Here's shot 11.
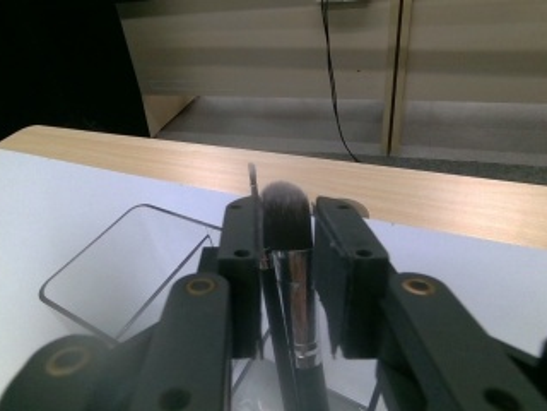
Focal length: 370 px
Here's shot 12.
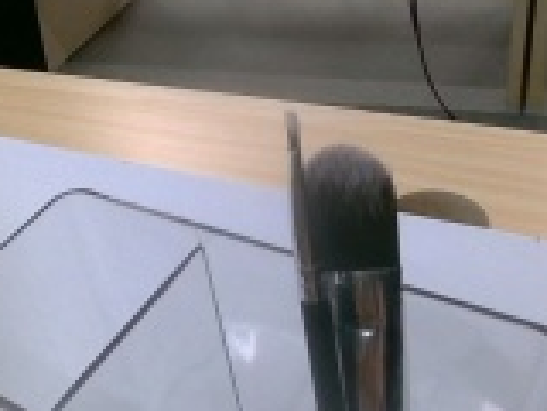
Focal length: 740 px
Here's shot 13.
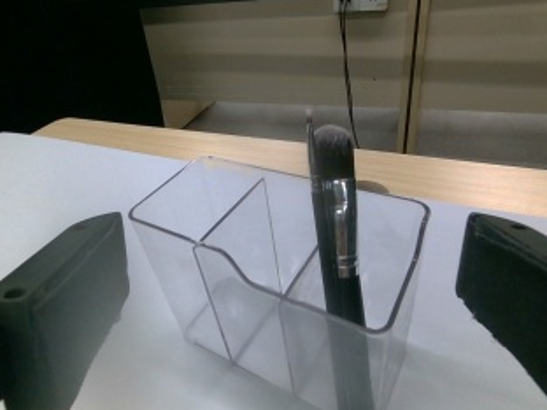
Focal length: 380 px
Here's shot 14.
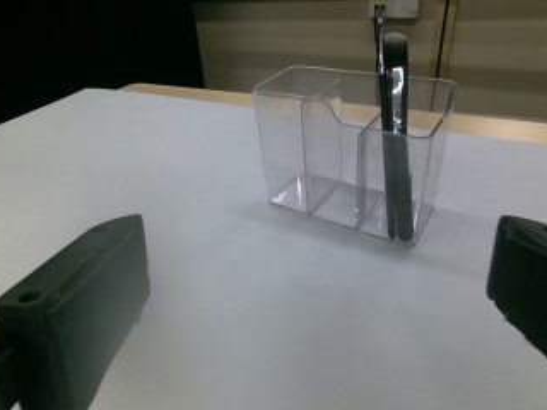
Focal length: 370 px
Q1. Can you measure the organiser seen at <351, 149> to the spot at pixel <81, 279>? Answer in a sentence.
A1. The organiser seen at <351, 149> and the spot at pixel <81, 279> are 0.20 m apart.

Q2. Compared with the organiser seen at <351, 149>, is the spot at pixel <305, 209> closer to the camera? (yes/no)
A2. no

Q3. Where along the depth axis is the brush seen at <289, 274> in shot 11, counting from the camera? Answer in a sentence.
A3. Seen from the camera, the brush seen at <289, 274> in shot 11 lies at a depth of 0.11 m.

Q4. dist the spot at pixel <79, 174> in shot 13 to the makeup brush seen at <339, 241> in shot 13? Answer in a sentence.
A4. distance from the spot at pixel <79, 174> in shot 13 to the makeup brush seen at <339, 241> in shot 13 is roughly 0.36 m

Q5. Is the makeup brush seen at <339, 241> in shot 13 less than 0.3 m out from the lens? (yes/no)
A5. yes

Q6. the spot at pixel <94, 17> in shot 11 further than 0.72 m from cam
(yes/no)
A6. yes

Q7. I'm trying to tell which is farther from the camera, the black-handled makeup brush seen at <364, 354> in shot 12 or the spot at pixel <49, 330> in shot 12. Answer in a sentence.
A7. Of the black-handled makeup brush seen at <364, 354> in shot 12 and the spot at pixel <49, 330> in shot 12, the more distant from the viewpoint is the spot at pixel <49, 330> in shot 12.

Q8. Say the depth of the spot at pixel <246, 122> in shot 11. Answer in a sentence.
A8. The distance between the lens and the spot at pixel <246, 122> in shot 11 is 1.88 m.

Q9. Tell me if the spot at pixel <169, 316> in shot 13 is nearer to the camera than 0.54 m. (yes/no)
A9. yes

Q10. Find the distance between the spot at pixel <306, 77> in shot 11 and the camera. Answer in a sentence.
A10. The camera is separated from the spot at pixel <306, 77> in shot 11 by 1.41 m.

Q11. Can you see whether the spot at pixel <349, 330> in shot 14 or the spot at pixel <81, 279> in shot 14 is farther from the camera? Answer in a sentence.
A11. Of the pair the spot at pixel <349, 330> in shot 14 and the spot at pixel <81, 279> in shot 14, the one farther out is the spot at pixel <349, 330> in shot 14.

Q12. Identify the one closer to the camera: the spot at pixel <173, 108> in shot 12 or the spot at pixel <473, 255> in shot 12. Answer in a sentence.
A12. Of the spot at pixel <173, 108> in shot 12 and the spot at pixel <473, 255> in shot 12, the lower depth value goes to the spot at pixel <473, 255> in shot 12.

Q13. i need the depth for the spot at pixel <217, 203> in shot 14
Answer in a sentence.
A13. The distance between the lens and the spot at pixel <217, 203> in shot 14 is 0.33 m.

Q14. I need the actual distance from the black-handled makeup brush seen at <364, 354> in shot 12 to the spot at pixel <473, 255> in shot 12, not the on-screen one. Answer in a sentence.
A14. Measured in 3D, the distance from the black-handled makeup brush seen at <364, 354> in shot 12 to the spot at pixel <473, 255> in shot 12 is 0.16 m.

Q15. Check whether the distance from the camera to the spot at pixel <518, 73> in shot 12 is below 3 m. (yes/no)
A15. yes

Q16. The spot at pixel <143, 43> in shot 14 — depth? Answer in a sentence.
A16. The camera sees the spot at pixel <143, 43> in shot 14 at a depth of 1.18 m.

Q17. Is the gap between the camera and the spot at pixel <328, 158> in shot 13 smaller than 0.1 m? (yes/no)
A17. no

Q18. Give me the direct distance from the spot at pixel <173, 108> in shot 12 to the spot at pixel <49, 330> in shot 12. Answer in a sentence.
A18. Measured in 3D, the distance from the spot at pixel <173, 108> in shot 12 to the spot at pixel <49, 330> in shot 12 is 0.28 m.

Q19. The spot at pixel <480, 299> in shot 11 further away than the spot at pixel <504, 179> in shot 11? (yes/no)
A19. no

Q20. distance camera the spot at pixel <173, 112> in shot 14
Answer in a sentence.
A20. In camera coordinates, the spot at pixel <173, 112> in shot 14 has a depth of 0.52 m.

